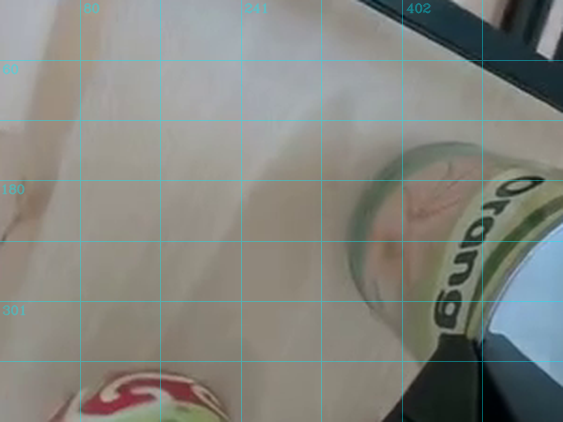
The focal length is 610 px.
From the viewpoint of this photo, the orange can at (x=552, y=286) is 108 mm away.
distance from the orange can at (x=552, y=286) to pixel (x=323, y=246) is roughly 113 mm
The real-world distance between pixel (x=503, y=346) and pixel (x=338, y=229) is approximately 125 mm.
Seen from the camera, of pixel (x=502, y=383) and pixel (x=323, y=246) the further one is pixel (x=323, y=246).
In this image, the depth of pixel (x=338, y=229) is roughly 215 mm.
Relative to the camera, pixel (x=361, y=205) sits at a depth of 215 mm.
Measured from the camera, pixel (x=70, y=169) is 192 mm away.
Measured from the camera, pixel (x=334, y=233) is 215 mm away.
